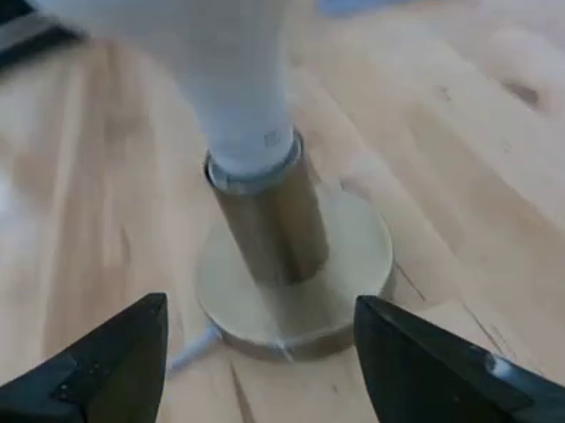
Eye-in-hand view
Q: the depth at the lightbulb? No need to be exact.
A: Roughly 10 cm
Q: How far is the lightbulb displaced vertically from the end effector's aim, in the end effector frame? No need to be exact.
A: 6 cm up
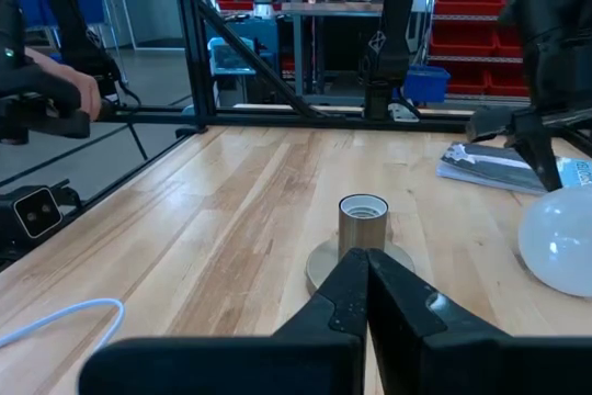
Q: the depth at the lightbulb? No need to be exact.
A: Roughly 30 cm
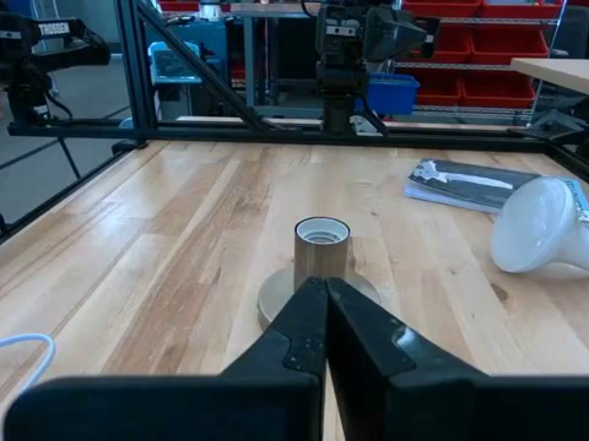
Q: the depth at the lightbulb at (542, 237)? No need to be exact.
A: Roughly 33 cm
